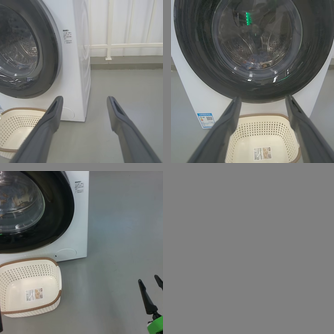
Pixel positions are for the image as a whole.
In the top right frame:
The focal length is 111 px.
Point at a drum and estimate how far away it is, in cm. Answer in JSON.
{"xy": [278, 45], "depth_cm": 41.0}
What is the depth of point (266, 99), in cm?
44.1
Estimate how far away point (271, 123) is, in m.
0.530
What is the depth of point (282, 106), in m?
0.530
